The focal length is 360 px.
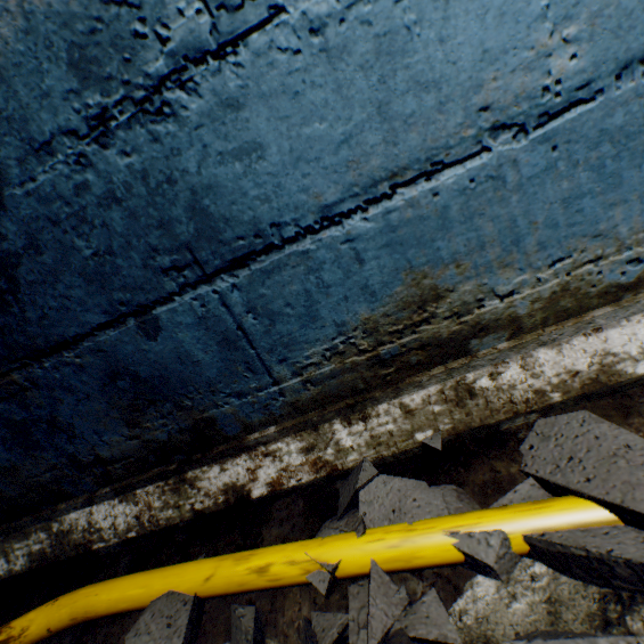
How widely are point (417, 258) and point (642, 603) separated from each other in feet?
2.12

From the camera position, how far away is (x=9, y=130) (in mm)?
623

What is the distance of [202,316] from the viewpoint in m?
0.82

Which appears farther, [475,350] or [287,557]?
[475,350]

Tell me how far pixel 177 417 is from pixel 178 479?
221 millimetres

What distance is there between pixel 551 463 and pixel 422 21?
2.74ft

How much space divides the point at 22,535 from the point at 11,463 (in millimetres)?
323

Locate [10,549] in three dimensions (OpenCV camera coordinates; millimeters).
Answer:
(-1032, 756, 1155)

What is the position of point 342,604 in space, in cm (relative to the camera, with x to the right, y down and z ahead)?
(4, 57, 73)

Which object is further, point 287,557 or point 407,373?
point 407,373

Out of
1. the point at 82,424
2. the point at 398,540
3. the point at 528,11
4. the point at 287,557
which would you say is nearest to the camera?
the point at 528,11

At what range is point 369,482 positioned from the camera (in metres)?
0.86

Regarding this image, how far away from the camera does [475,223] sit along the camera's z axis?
74 centimetres

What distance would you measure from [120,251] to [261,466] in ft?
2.14

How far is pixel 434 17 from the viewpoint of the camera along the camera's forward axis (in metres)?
0.58

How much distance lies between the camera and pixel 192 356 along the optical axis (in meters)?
0.87

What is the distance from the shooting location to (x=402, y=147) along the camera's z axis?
669 millimetres

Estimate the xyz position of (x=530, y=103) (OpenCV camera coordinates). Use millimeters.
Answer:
(355, -374, 645)

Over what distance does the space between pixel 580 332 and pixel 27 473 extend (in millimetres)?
1543

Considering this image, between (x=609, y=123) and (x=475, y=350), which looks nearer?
(x=609, y=123)

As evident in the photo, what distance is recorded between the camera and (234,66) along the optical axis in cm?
60

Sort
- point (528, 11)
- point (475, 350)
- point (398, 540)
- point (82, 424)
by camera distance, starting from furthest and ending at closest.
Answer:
point (82, 424), point (475, 350), point (398, 540), point (528, 11)

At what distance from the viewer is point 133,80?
0.60 meters
